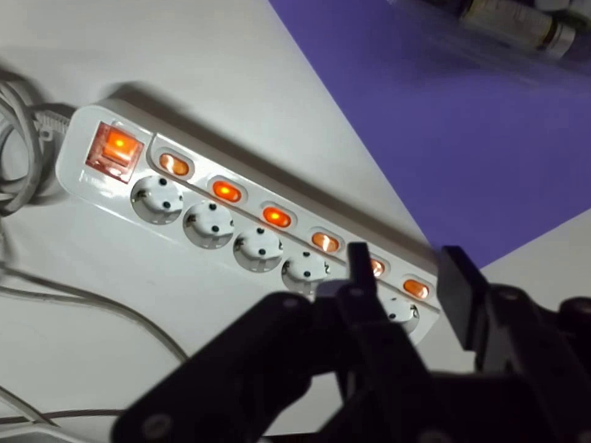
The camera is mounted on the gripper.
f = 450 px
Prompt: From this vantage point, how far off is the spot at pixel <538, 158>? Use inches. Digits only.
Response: 13.7

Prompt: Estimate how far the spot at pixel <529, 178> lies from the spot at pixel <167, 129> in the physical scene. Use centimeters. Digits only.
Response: 28.5

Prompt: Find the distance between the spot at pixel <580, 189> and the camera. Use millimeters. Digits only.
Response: 355

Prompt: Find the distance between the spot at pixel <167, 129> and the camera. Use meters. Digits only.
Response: 0.340

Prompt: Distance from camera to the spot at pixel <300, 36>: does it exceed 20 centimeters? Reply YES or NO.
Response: YES

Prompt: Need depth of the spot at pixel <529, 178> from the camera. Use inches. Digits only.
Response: 14.0

